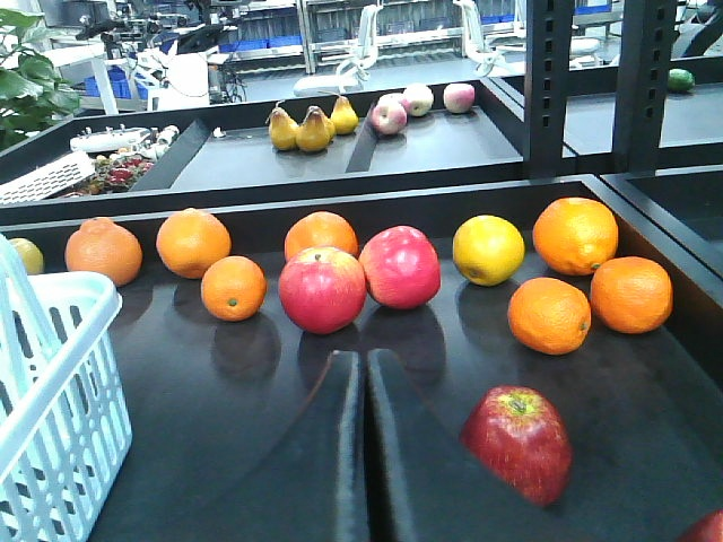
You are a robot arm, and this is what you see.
In camera coordinates, the spot at (x=409, y=343) has a depth of 580 millimetres.
By my estimate, the spot at (x=127, y=283) is 775 millimetres from the camera.
Of the spot at (x=451, y=287) and the spot at (x=668, y=521), the lower depth value goes to the spot at (x=668, y=521).
Measured from the camera, the spot at (x=273, y=383) sits behind the spot at (x=354, y=448) by 457 millimetres.
